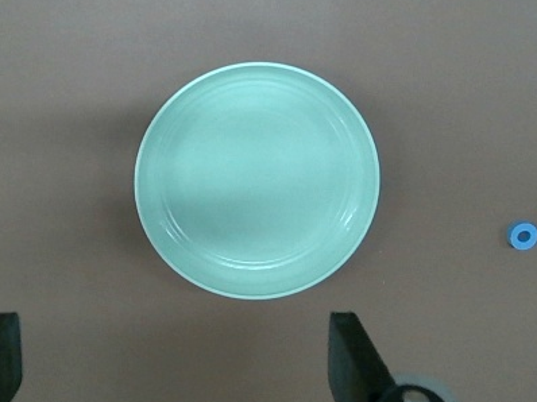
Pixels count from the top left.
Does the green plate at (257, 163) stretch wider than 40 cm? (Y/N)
N

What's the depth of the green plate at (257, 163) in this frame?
44.1 cm

